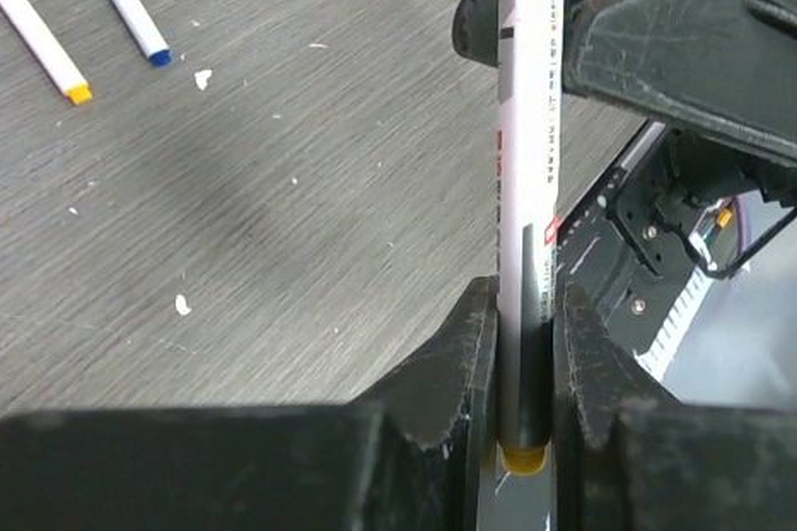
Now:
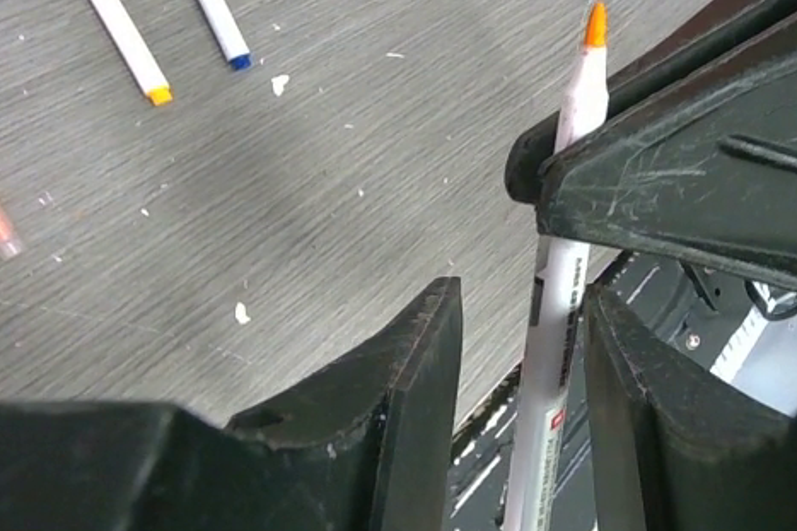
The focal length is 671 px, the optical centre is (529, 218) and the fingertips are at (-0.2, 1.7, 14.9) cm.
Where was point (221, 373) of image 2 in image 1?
[165, 364]
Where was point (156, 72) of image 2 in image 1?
[73, 72]
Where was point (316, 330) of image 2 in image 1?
[260, 317]
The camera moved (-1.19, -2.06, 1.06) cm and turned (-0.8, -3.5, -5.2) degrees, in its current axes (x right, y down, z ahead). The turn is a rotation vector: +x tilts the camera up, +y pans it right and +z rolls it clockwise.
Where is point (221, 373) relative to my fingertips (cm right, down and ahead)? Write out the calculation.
In image 1: (165, 364)
Lens distortion: small
Corrected for the turn = (165, 364) rotated by (0.8, 3.5, 5.2) degrees = (206, 319)
Parallax in y = 319 - 373 = -54 px
Pixels from centre = 319 - 218 = 101 px
Depth = (focal length * move down - pixels from centre * move ahead) / parallax = (671 * (-2.06) - 101 * 1.06) / (-54) = (-1382.26 - 107.06) / (-54) = -1489.32 / (-54) = 27.6 cm
Right of the camera = (x - centre x) * depth / focal length = (221 - 529) * 27.6 / 671 = -12.7 cm
Down from the camera = (y - centre y) * depth / focal length = (373 - 218) * 27.6 / 671 = 6.4 cm
From the fingertips = (right, down, depth) - fingertips = (-12.7, 6.4, 27.6) - (-0.2, 1.7, 14.9) = (-12.5, 4.7, 12.7) cm
Between the fingers? no
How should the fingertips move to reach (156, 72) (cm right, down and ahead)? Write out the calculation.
In image 1: (73, 72)
Lens distortion: small
Corrected for the turn = (73, 72) rotated by (0.8, 3.5, 5.2) degrees = (144, 30)
Parallax in y = 30 - 72 = -42 px
Pixels from centre = 30 - 218 = -188 px
Depth = (focal length * move down - pixels from centre * move ahead) / parallax = (671 * (-2.06) - (-188) * 1.06) / (-42) = (-1382.26 - (-199.28)) / (-42) = -1182.98 / (-42) = 28.2 cm
Right of the camera: about -15.9 cm
Down from the camera: about -6.2 cm
From the fingertips = (right, down, depth) - fingertips = (-15.9, -6.2, 28.2) - (-0.2, 1.7, 14.9) = (-15.7, -7.9, 13.3) cm
Between the fingers? no
